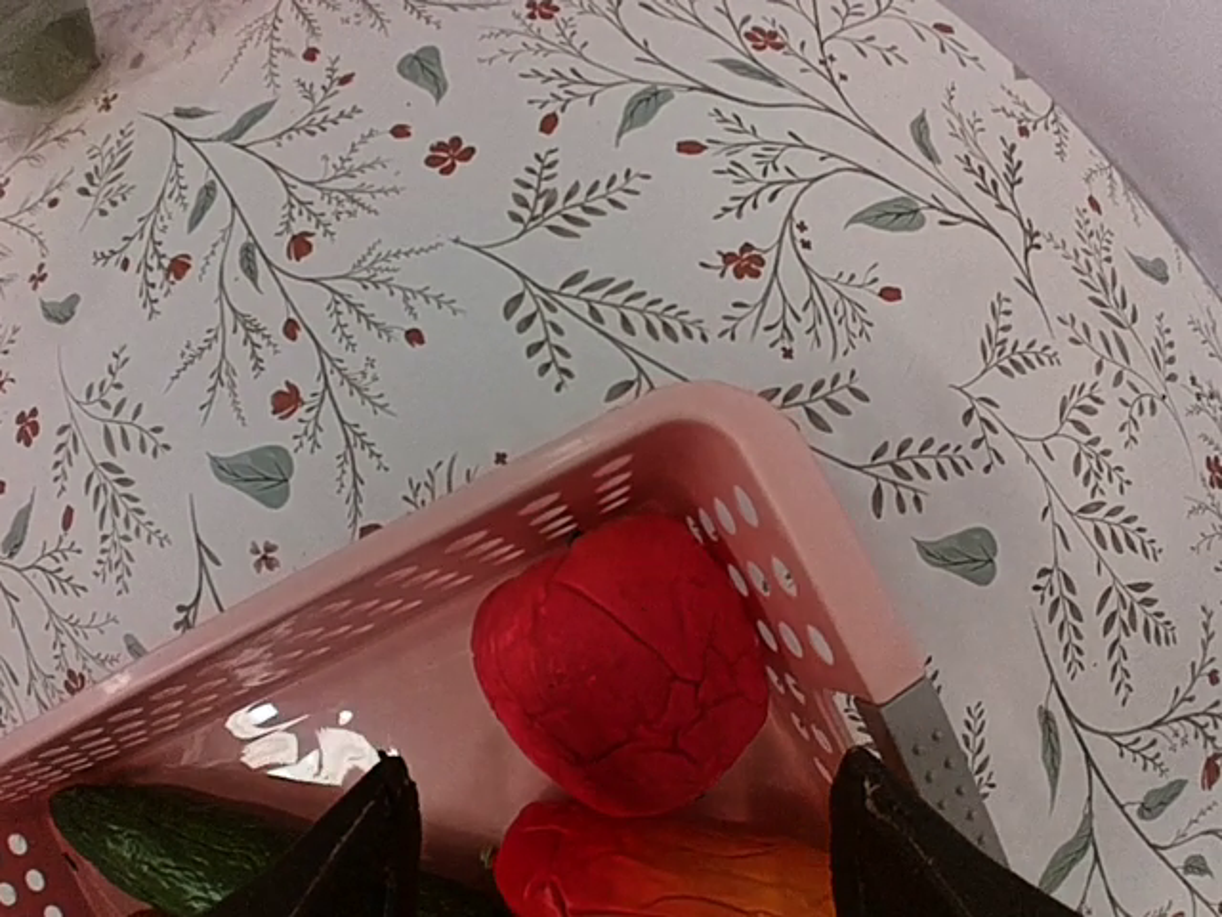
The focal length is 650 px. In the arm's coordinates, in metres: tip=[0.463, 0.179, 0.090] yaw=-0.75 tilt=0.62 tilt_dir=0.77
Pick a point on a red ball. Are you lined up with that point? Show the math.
Red ball: pixel (617, 654)
Where the gripper would land if it went straight down: (618, 749)
Offset right in the image ≈ 0.001 m
Offset up in the image ≈ 0.018 m
Image right, in the arm's axes = (cos(yaw), sin(yaw)) = (cos(-0.75), sin(-0.75)) = (0.732, -0.682)
Image up, in the arm's axes = (-sin(yaw), cos(yaw)) = (0.682, 0.732)
Move = offset right * image right + offset up * image up = 0.001 * (0.732, -0.682) + 0.018 * (0.682, 0.732) = (0.013, 0.012) m
Goal = tip + move = (0.463, 0.179) + (0.013, 0.012) = (0.476, 0.191) m
Distance to move = sqrt(0.013^2 + 0.012^2) = 0.018 m
Lined up (within 0.02 m)? 0.018 < 0.02, so yes
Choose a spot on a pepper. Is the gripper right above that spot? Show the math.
Pepper: pixel (569, 860)
Where the gripper would land if it went straight down: (618, 749)
Offset right in the image ≈ -0.011 m
Offset up in the image ≈ -0.035 m
Image right, in the arm's axes = (cos(yaw), sin(yaw)) = (cos(-0.75), sin(-0.75)) = (0.732, -0.682)
Image up, in the arm's axes = (-sin(yaw), cos(yaw)) = (0.682, 0.732)
Move = offset right * image right + offset up * image up = -0.011 * (0.732, -0.682) + (-0.035) * (0.682, 0.732) = (-0.032, -0.018) m
Goal = tip + move = (0.463, 0.179) + (-0.032, -0.018) = (0.431, 0.161) m
Distance to move = sqrt((-0.032)^2 + (-0.018)^2) = 0.037 m
Lined up (within 0.02 m)? 0.037 >= 0.02, so no
